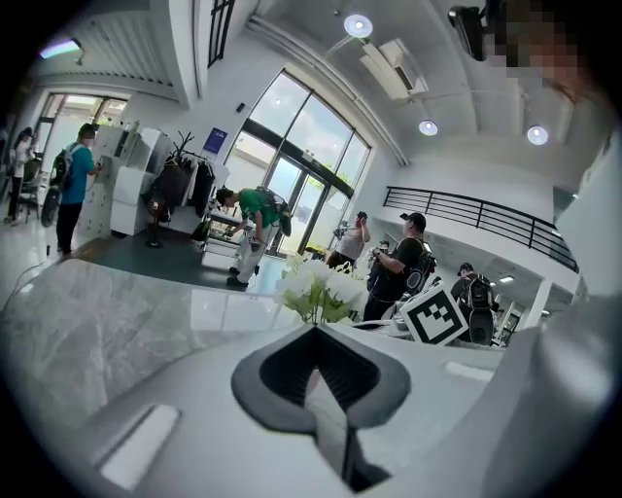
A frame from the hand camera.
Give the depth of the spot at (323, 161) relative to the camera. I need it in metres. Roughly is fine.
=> Estimated at 3.44 m.
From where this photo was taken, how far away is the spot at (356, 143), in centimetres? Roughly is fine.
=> That's 377 cm.
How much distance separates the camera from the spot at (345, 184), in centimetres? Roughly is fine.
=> Approximately 398 cm.
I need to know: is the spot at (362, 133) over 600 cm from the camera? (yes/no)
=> no
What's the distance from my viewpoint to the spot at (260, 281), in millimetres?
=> It's roughly 2183 mm from the lens.
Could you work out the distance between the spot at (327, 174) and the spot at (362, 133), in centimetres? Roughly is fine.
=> My estimate is 190 cm.
